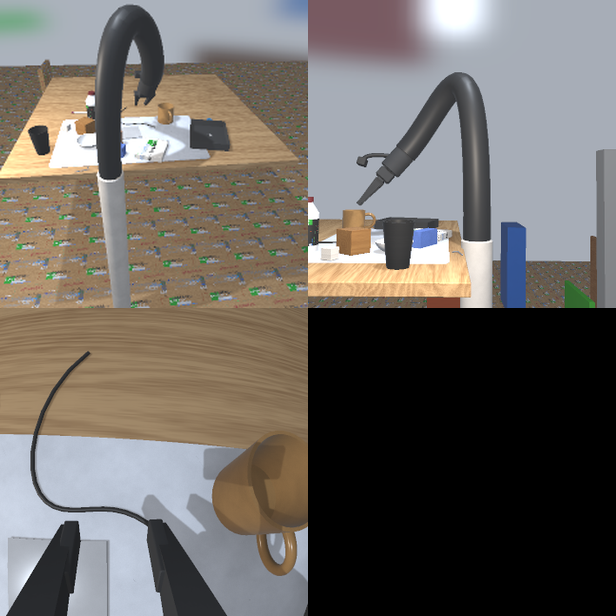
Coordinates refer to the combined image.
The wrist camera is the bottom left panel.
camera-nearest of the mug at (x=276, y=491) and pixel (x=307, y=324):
The mug at (x=276, y=491)
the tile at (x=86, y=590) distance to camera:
19.1 cm
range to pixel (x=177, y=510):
22.6 cm
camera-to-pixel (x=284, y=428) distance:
26.8 cm
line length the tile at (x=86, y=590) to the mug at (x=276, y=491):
20.8 cm
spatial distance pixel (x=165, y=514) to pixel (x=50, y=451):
13.0 cm
